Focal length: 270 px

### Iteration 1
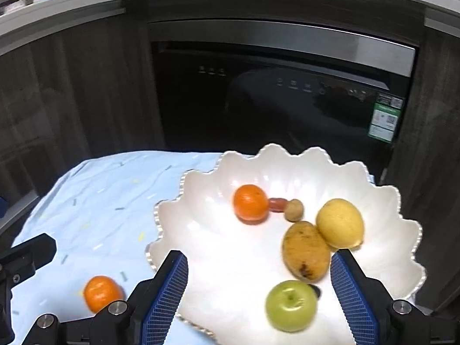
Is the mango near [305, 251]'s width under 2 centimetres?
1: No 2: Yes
1

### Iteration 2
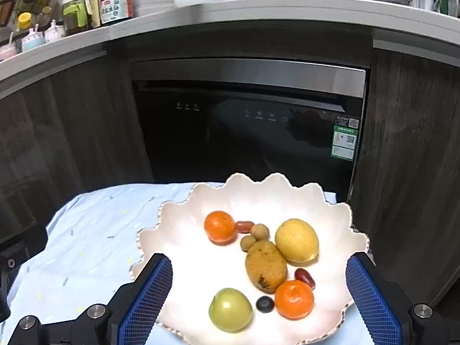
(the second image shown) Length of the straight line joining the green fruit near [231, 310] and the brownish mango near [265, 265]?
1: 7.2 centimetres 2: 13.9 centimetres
1
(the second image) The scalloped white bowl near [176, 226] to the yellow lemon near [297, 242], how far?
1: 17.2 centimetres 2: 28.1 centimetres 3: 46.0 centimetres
1
